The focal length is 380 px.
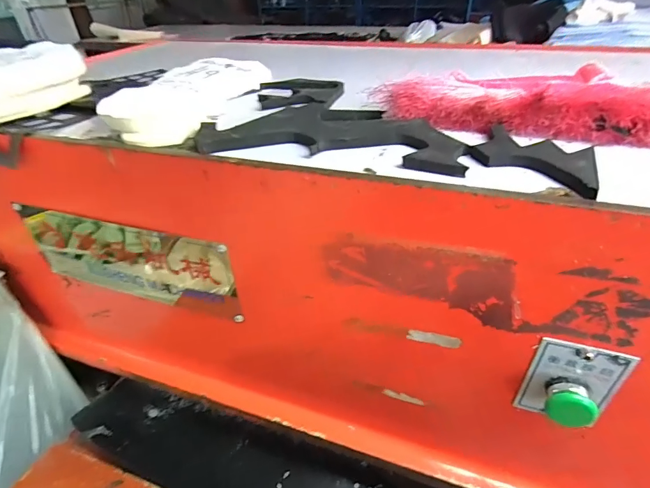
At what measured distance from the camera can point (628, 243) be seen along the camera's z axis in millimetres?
220

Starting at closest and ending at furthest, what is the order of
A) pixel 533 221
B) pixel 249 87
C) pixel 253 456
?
1. pixel 533 221
2. pixel 249 87
3. pixel 253 456

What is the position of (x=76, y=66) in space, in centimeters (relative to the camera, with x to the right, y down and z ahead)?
(-29.2, -20.9, 44.1)

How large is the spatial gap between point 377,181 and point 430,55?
1.563 feet

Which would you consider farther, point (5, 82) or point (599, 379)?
point (5, 82)

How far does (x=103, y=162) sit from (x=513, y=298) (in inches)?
13.89

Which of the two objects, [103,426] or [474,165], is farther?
[103,426]

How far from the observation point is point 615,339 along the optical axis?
0.260 meters

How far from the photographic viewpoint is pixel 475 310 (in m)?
0.289

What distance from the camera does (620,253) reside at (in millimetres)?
225

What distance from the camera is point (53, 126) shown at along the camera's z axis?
388 millimetres

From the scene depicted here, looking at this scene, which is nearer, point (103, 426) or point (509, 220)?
point (509, 220)

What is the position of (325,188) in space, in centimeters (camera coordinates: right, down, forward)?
(0.1, -4.0, 27.0)

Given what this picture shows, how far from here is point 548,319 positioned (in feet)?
0.882

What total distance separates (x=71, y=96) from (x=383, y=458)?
546 millimetres

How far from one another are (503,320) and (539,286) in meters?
0.042

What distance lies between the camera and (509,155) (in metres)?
0.268

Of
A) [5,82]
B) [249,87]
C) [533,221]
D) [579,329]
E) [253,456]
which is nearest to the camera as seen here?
[533,221]

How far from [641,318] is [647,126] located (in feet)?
0.472

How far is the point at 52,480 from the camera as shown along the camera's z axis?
49.7cm

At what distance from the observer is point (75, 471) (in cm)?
50.2

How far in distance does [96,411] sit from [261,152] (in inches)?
19.45

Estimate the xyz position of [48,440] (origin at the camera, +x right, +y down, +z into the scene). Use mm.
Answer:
(-402, 285, 545)
